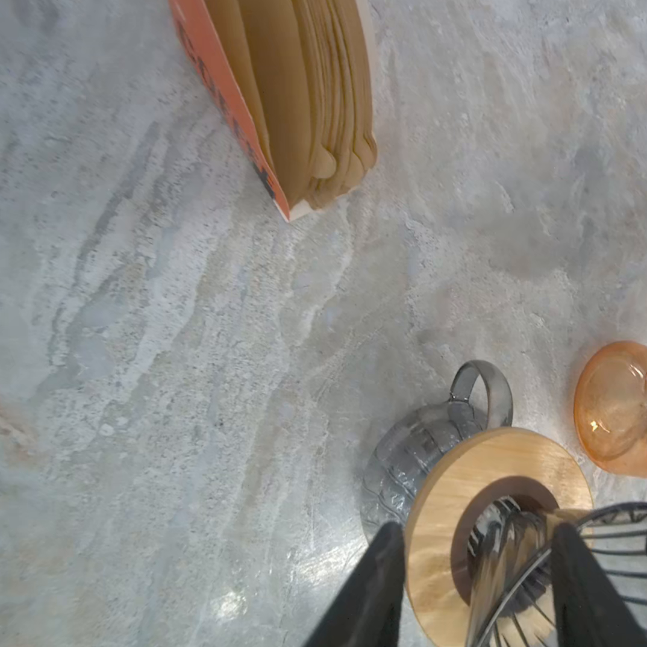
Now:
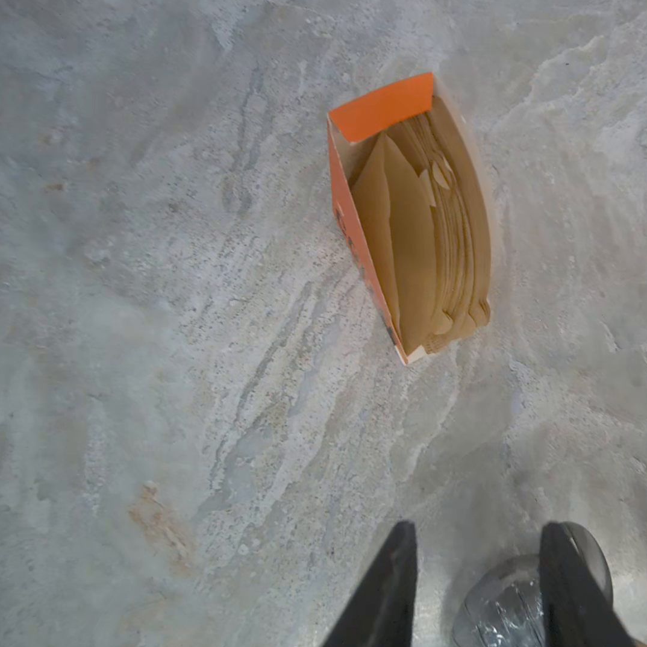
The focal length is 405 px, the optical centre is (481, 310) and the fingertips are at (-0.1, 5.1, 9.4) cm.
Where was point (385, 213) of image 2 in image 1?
out of view
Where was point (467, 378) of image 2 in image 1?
[361, 237]
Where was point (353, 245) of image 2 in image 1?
[206, 68]
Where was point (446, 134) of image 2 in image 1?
out of view
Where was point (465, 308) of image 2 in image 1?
[348, 143]
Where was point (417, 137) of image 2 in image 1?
out of view
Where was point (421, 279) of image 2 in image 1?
[291, 100]
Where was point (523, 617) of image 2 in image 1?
[434, 448]
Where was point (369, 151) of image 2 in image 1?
out of view
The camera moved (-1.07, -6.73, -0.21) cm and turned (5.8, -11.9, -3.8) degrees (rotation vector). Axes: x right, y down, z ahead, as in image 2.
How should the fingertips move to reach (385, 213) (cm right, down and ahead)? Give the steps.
Same point in image 1: out of view, so can't triangulate
Estimated depth ≈ 19.2 cm
Right of the camera ≈ -4.5 cm
Down from the camera ≈ -4.3 cm
From the fingertips = (right, down, depth) - fingertips = (-4.5, -4.3, 19.2) - (-0.1, 5.1, 9.4) = (-4.4, -9.4, 9.8) cm
Between the fingers? no
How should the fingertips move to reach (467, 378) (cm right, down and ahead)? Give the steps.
Same point in image 1: (361, 237)
Lens distortion: small, but non-square pixels can throw off triangulation
Estimated depth ≈ 29.2 cm
Right of the camera ≈ -1.0 cm
Down from the camera ≈ 4.5 cm
From the fingertips = (right, down, depth) - fingertips = (-1.0, 4.5, 29.2) - (-0.1, 5.1, 9.4) = (-0.9, -0.6, 19.8) cm
Between the fingers? no
